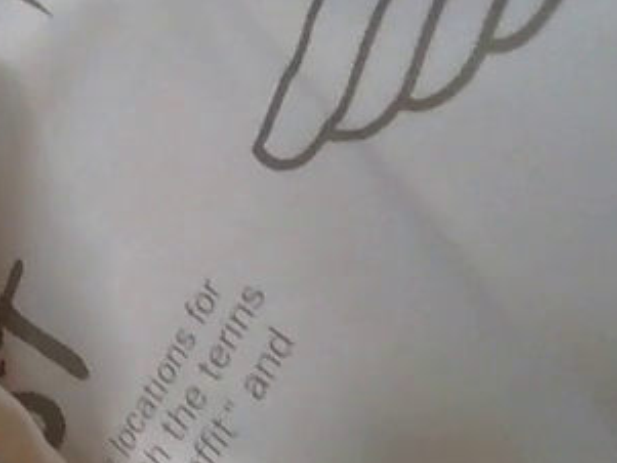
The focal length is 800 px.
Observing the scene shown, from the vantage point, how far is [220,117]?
123 millimetres

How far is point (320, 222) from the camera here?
114 millimetres

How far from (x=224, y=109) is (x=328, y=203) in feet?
0.08

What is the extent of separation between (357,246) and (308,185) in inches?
0.46

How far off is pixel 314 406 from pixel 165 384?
0.03 m

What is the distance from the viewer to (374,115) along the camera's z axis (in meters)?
0.11

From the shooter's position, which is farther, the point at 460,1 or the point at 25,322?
the point at 25,322

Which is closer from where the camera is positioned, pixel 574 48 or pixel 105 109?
pixel 574 48

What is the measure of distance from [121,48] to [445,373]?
7.4cm

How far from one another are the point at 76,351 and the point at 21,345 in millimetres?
13

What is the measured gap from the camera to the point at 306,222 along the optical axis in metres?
0.11

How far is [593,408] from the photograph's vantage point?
0.10 metres

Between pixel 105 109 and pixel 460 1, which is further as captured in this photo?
pixel 105 109

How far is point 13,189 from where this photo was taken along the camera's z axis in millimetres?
141

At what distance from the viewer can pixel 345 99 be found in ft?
0.37

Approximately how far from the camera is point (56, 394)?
13.2cm

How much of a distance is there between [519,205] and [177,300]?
0.05m

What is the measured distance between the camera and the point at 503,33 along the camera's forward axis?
0.11m

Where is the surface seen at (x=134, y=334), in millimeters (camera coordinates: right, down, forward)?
(-28, 17, 126)

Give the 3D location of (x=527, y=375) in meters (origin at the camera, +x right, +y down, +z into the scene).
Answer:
(0.026, 0.018, 0.100)

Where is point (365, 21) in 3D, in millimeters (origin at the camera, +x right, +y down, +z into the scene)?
(7, -29, 114)
